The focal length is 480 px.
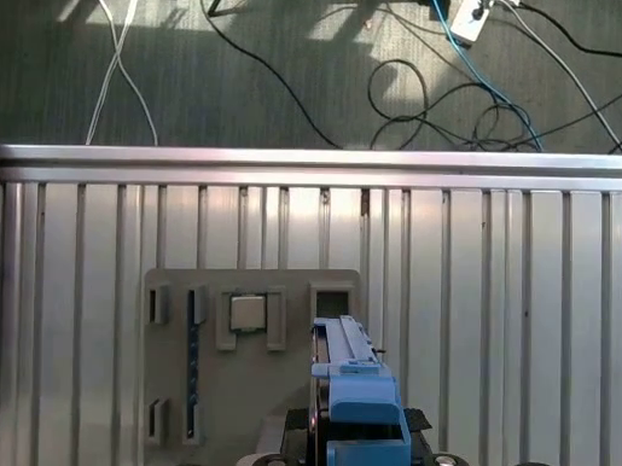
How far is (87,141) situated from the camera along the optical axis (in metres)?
1.340

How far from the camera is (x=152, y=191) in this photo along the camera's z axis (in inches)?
18.73

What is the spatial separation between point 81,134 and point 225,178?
1.049 metres

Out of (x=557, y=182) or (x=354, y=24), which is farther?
(x=354, y=24)

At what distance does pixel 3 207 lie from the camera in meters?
0.483

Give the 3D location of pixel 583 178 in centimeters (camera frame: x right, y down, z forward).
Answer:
(27.2, -5.5, 47.0)

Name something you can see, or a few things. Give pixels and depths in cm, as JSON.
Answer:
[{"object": "slatted metal table", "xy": [541, 313], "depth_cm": 46.4}, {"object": "disk", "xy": [354, 417], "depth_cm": 12.1}, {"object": "small square processor chip", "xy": [249, 310], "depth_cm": 45.0}, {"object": "grey fixture plate", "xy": [251, 417], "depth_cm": 45.2}]

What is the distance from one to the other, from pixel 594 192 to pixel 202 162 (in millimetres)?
391

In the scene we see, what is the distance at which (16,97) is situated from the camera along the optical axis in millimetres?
1351

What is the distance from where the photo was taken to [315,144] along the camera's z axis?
4.354ft

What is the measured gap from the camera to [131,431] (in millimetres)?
462

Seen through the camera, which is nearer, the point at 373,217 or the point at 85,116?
the point at 373,217

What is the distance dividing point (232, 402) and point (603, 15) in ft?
4.890

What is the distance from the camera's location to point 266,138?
132.9 centimetres

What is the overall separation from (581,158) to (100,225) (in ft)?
1.575

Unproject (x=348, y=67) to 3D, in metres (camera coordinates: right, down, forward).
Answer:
(0.104, -0.459, 1.336)

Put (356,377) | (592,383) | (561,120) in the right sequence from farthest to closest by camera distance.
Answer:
(561,120) > (592,383) > (356,377)

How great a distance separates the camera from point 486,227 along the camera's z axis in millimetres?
474
